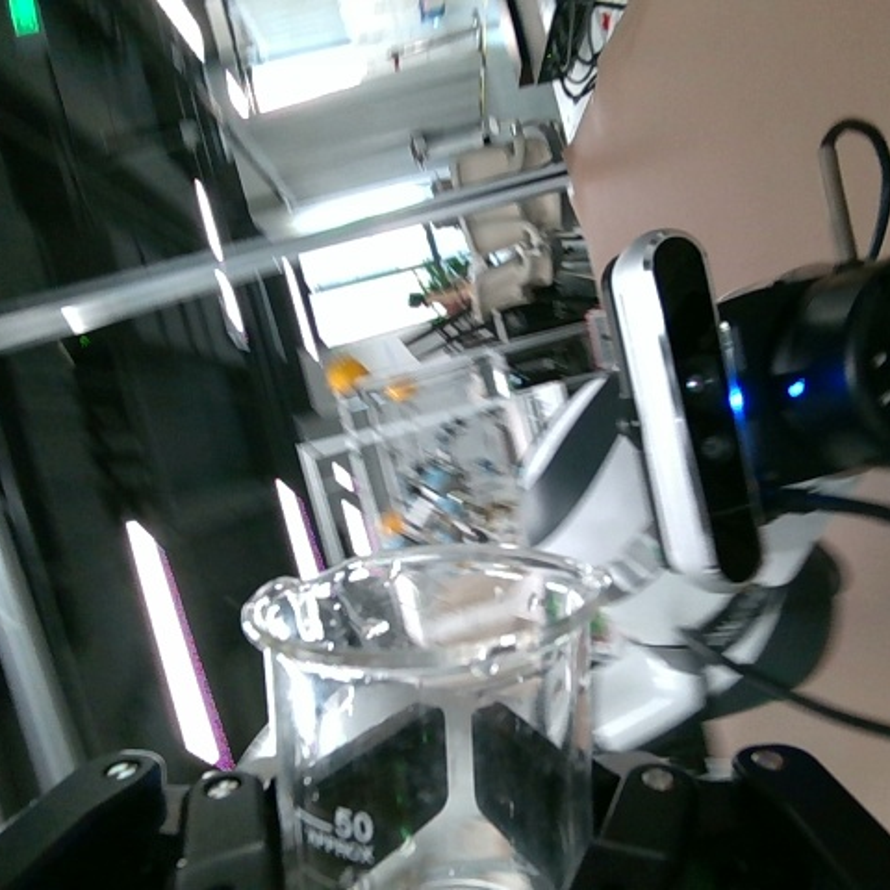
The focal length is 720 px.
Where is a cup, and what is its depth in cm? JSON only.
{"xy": [427, 668], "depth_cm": 9.4}
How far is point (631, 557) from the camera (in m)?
0.295
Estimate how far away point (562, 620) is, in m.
0.104
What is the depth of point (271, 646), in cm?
9.8
